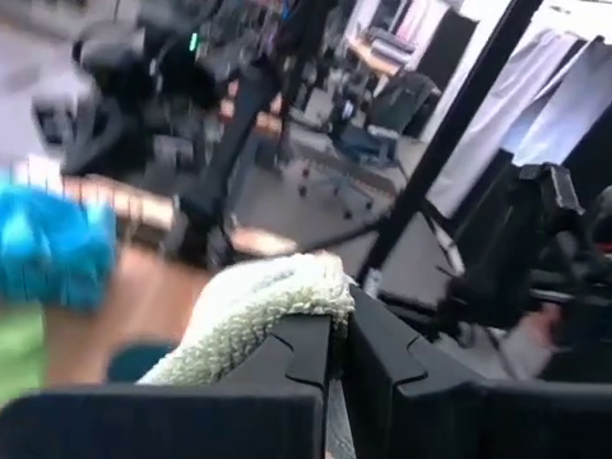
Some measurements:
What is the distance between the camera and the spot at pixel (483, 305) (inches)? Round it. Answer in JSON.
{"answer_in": 37}
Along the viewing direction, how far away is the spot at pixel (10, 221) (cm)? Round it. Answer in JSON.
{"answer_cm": 55}
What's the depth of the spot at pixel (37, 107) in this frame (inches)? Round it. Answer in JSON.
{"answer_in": 17}
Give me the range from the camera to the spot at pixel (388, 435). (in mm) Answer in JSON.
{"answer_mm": 64}
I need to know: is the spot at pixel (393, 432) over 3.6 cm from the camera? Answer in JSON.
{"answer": true}
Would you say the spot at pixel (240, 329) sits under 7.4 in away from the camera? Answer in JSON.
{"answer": true}
